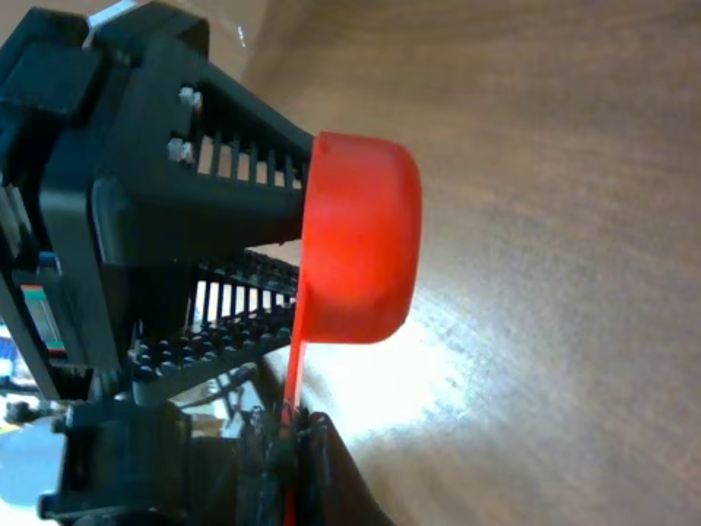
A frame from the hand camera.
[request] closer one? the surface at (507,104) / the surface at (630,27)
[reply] The nearer one is the surface at (630,27).
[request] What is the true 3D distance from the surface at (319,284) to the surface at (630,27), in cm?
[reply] It comes to 23.4 centimeters.
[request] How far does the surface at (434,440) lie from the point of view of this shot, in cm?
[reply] Maybe 27.7 centimeters.
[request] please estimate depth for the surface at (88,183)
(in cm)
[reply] Maybe 8.2 centimeters.
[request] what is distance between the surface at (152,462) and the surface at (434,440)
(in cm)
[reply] Roughly 16.3 centimeters.
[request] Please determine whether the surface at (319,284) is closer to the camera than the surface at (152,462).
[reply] Yes.
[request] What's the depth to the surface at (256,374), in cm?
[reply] About 41.9 centimeters.
